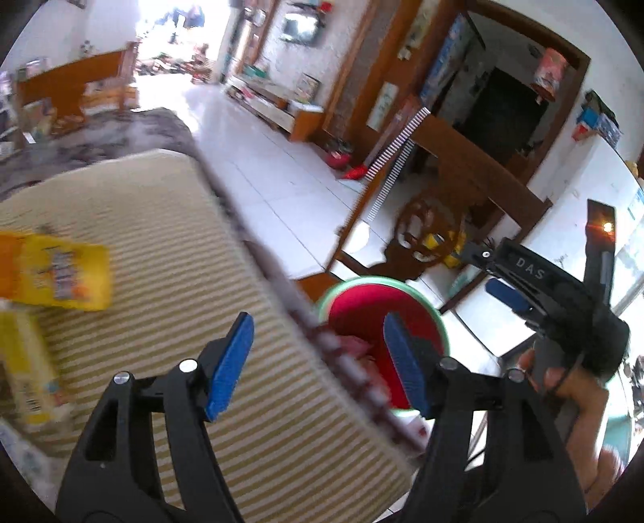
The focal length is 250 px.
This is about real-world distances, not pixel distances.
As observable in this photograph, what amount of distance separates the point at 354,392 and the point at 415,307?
0.27 meters

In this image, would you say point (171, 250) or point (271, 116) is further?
point (271, 116)

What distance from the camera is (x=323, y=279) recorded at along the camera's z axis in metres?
0.74

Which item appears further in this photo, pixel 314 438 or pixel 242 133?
pixel 242 133

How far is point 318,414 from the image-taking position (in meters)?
0.17

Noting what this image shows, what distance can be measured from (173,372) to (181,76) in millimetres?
5611

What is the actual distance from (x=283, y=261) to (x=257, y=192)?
624mm

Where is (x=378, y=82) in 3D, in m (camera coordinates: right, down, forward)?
(0.550, -1.587, 1.876)

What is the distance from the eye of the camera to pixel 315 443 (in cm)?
15.5

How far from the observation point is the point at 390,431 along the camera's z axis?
172 mm

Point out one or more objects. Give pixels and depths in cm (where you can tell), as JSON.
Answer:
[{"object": "yellow snack packet", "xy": [60, 274]}, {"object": "pale yellow box", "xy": [24, 369]}, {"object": "striped table mat", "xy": [160, 250], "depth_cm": 23.1}]

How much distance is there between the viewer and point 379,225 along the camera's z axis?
185.3 centimetres

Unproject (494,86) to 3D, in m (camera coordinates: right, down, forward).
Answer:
(2.548, -2.424, 2.306)

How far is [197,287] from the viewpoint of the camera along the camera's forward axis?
221 millimetres

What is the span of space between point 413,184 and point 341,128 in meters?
1.03

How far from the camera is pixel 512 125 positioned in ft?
7.80

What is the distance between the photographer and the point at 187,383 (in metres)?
0.06

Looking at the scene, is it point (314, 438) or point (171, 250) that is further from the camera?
point (171, 250)
